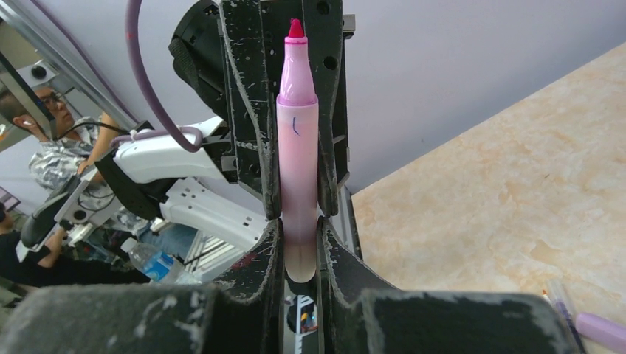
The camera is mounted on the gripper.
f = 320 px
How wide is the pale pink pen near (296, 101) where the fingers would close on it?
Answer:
From the image, the width of the pale pink pen near (296, 101) is estimated at 1.4 cm.
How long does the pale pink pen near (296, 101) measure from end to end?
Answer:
Measured along its longest side, the pale pink pen near (296, 101) is about 10.0 cm.
